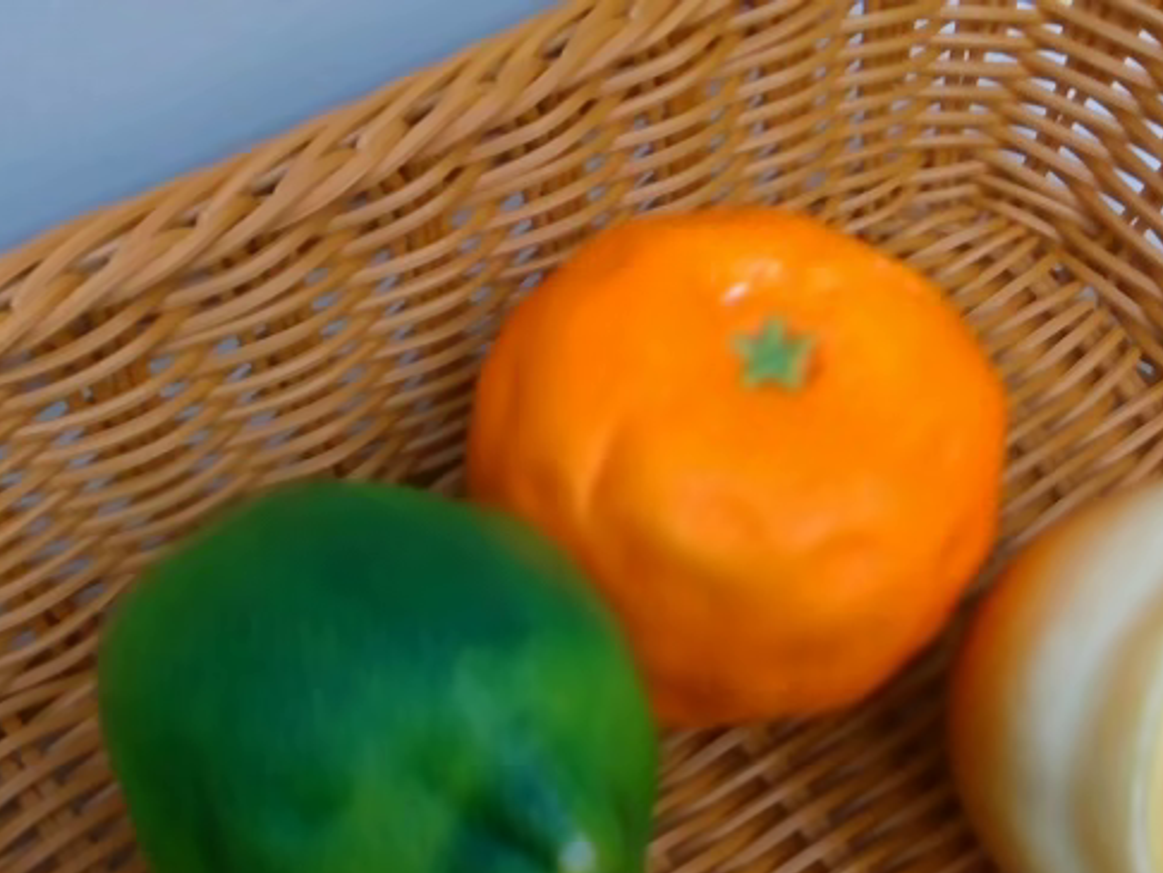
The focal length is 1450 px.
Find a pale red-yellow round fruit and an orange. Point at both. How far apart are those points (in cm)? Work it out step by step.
Pale red-yellow round fruit: pixel (1075, 694), depth ≈ 17.1 cm
Orange: pixel (740, 458), depth ≈ 17.1 cm
Gap across the image ≈ 4.8 cm
Depth gap = 17.1 − 17.1 = 0.0 cm
Straight-line distance = √(gap across the image² + depth gap²) = √(4.8² + 0.0²) = 4.8 cm
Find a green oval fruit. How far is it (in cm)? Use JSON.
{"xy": [384, 754], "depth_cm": 13.8}
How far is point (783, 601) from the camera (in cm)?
17.1
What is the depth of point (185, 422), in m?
0.207
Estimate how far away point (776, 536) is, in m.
0.169
